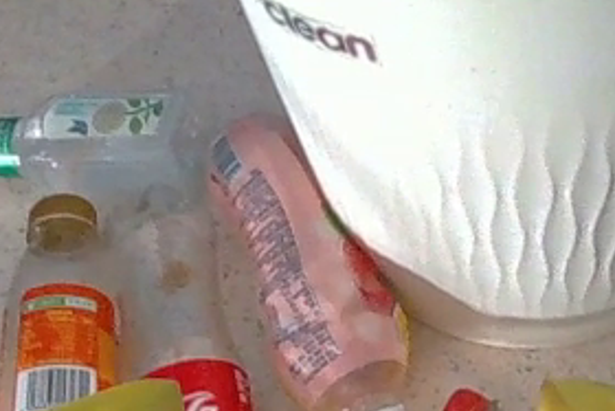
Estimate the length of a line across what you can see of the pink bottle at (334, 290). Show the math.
True span ≈ 5.8 cm
Opposite edges: (266, 315), (377, 275)
Span in the image = √((377 - 266)² + (315 - 275)²) = 118 px
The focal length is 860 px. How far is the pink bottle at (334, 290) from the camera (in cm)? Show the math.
Depth = focal length · true span / span in the image = 860 · 5.8 / 118 = 42.3 cm
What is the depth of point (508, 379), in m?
0.43
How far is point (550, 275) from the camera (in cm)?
37.7
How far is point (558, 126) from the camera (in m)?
0.29
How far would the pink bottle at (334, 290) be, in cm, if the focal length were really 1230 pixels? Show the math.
Depth = focal length · true span / span in the image = 1230 · 5.8 / 118 = 60.5 cm
